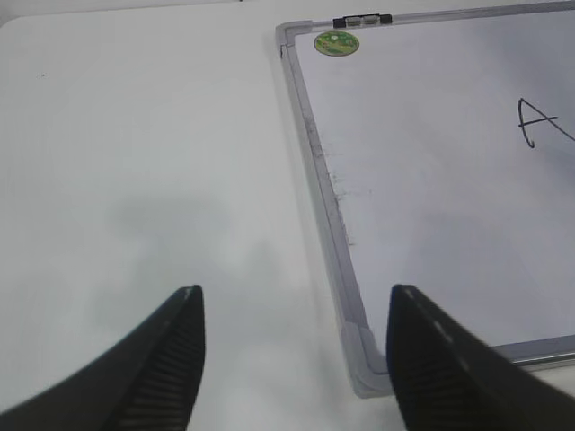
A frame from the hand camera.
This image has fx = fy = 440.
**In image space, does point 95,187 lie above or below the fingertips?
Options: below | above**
above

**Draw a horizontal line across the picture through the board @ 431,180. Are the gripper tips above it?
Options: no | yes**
no

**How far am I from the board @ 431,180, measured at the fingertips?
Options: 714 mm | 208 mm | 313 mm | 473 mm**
313 mm

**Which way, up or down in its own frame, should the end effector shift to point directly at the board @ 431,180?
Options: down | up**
down

